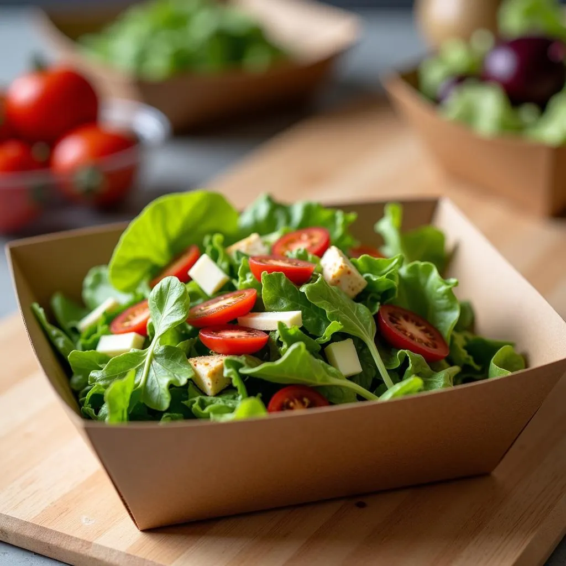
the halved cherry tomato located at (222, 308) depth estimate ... 516 mm
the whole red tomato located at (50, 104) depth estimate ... 757 mm
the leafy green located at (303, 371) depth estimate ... 480 mm
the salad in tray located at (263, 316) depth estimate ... 512 mm
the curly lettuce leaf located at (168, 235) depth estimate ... 583 mm
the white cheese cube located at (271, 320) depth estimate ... 507 mm
